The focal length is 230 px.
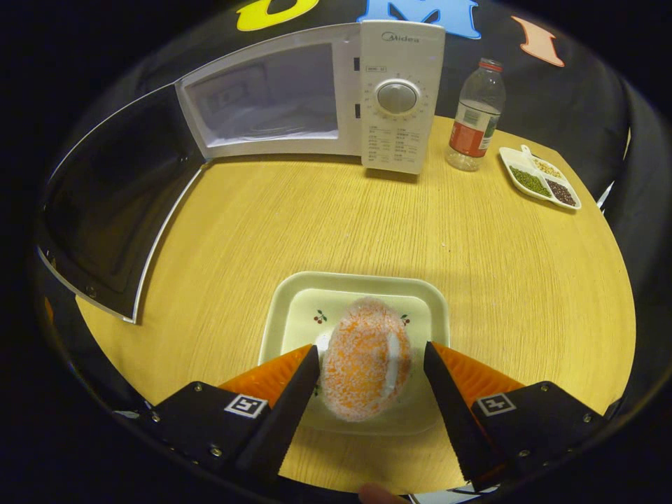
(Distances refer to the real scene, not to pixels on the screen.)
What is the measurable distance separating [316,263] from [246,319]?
0.303ft

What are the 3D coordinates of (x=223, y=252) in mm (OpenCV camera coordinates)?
(-131, 0, 238)

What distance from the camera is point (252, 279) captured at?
21.4 centimetres

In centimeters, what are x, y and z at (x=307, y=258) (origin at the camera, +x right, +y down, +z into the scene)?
(-2.8, 0.7, 22.1)

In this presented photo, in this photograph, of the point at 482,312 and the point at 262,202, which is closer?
the point at 482,312

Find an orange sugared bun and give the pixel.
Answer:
(365, 358)

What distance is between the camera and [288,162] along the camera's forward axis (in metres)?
0.32

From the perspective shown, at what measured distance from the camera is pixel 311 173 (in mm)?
301

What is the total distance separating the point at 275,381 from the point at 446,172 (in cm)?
34.3

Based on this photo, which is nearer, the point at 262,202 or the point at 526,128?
the point at 262,202

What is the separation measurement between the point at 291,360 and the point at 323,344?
50 millimetres

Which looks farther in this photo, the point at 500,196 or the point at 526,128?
the point at 526,128

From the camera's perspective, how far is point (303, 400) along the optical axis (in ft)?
0.34

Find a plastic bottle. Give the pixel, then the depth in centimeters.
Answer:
(474, 116), 19.8 centimeters

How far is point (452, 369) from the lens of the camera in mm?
97

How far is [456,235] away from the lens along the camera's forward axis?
0.22m

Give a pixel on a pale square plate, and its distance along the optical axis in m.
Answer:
[303, 309], 0.193 m

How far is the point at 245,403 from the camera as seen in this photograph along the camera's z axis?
0.07 meters

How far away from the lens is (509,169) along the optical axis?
0.839ft

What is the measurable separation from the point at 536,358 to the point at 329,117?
18.82 inches
